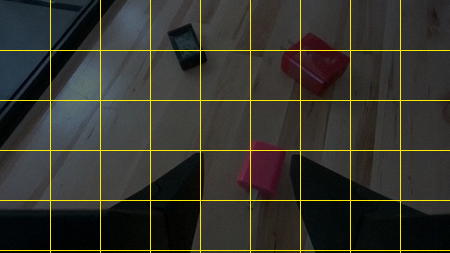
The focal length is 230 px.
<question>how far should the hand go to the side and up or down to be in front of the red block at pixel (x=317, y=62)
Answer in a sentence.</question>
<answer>Move the gripper 8.5 cm to the right and 3.9 cm up.</answer>
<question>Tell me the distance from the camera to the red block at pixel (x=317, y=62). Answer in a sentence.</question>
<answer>The depth is 23.8 cm.</answer>
